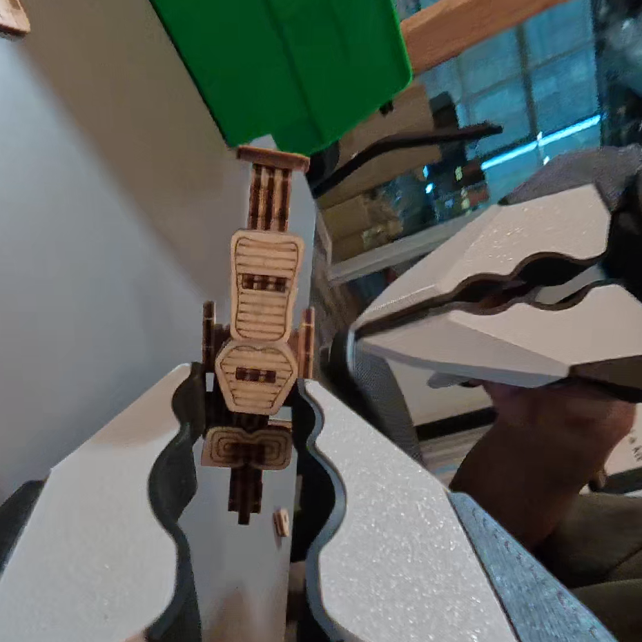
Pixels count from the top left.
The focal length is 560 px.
please estimate depth for the surface at (x=133, y=58)
Estimated at 9.8 in.

The surface at (x=429, y=333) vs the pale laser-cut wooden model at (x=259, y=333): is the first one nearer the camera?
No

How far is the surface at (x=489, y=337) from me, looking through this camera?
Maybe 6.7 in.

Between the surface at (x=631, y=141) and the pale laser-cut wooden model at (x=259, y=333), what's the distance?
I'd say 221.2 in.

200 in: is the surface at (x=470, y=12) farther than that from the camera?
No

How far does the surface at (x=489, y=337) sit from the surface at (x=429, y=333)?
0.7 in or so.

i need the depth for the surface at (x=631, y=141)
Somewhere near 198.6 in.

Range to the surface at (x=81, y=86)?
It's roughly 7.8 in from the lens.

